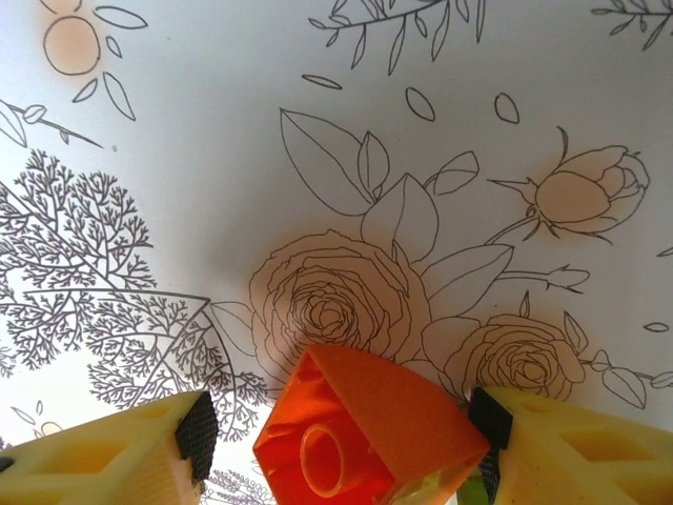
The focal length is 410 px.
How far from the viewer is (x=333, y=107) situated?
0.257 ft

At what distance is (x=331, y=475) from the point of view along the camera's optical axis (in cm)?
7.9

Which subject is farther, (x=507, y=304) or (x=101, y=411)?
(x=101, y=411)

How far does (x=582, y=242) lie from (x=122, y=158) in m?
0.096

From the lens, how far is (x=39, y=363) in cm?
10.9

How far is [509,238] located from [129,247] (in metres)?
0.083

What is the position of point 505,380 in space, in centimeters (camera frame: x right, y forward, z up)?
(3.6, 8.9, -2.8)

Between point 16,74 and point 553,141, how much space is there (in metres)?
0.110

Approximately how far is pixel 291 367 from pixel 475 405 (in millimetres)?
43

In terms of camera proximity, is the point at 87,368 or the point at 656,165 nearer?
the point at 656,165

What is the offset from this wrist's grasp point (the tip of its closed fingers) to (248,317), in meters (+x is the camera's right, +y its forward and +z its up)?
(-0.022, 0.001, 0.021)

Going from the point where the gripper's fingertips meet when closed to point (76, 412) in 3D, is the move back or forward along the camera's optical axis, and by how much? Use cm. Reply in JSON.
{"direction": "forward", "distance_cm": 1.8}

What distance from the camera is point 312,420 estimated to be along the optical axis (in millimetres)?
88

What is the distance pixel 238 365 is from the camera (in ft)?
0.324

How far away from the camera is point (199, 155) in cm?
8.5

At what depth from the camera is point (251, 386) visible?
0.328ft

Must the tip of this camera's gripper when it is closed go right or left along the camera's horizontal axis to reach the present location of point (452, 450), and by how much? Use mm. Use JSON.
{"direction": "right", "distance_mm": 19}

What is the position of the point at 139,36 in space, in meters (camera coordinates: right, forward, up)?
(-0.040, 0.080, 0.043)

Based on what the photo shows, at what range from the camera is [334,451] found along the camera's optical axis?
0.080 metres

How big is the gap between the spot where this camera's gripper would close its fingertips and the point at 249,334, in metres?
0.028

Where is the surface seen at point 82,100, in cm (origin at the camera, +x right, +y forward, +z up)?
(-5.4, 8.6, 3.2)

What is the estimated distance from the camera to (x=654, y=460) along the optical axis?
0.199ft

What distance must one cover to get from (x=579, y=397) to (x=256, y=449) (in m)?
0.072

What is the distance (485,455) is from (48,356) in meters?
0.110

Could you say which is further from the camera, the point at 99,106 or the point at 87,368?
the point at 87,368
